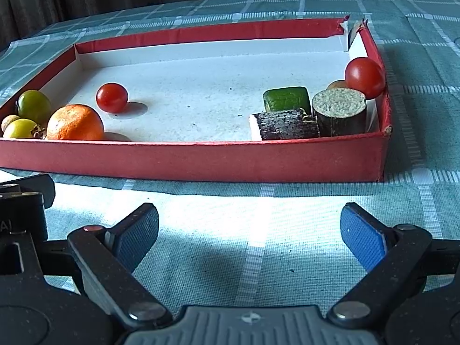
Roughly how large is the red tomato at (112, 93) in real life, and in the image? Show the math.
Actual span ≈ 2.6 cm
Opposite edges: (112, 82), (112, 114)
Apparent span = 114 - 82 = 32 px
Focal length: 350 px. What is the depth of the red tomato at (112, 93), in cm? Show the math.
Distance = focal length × actual span / apparent span = 350 × 2.6 / 32 = 28.4 cm
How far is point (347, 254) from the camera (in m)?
0.152
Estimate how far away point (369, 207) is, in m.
0.175
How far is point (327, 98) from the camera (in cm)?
20.4
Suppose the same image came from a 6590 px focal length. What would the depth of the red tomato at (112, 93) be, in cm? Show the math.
Distance = focal length × actual span / apparent span = 6590 × 2.6 / 32 = 535.4 cm
